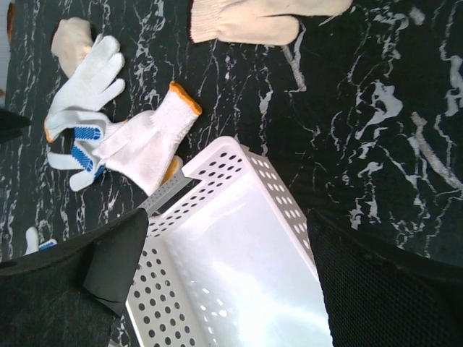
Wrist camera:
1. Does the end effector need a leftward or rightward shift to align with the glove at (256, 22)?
right
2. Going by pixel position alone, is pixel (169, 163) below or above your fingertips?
above
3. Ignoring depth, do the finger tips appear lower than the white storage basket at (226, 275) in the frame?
no
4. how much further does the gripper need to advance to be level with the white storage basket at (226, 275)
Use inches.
1.9 inches
